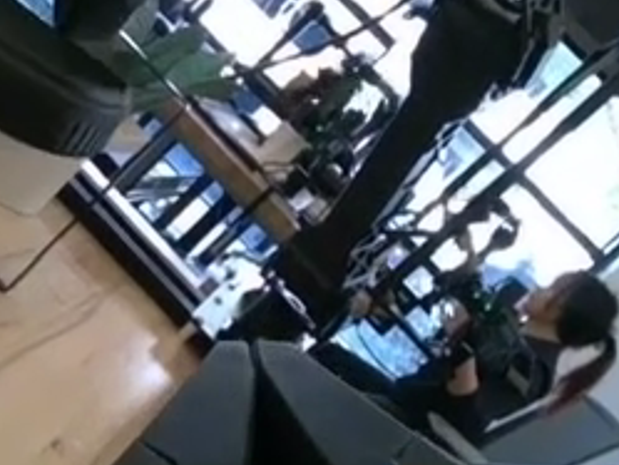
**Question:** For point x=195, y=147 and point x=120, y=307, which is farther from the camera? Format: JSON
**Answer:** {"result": "point x=195, y=147"}

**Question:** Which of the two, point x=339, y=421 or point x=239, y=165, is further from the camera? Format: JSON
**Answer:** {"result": "point x=239, y=165"}

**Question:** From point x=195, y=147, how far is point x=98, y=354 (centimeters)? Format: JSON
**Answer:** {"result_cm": 170.8}

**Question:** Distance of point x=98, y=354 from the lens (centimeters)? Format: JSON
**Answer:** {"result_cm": 58.5}

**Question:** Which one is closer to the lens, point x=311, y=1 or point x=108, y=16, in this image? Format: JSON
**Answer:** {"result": "point x=108, y=16"}

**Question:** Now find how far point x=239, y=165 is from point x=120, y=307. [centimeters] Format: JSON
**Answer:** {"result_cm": 157.2}

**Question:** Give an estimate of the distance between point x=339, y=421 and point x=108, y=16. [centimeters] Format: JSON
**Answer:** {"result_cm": 24.3}

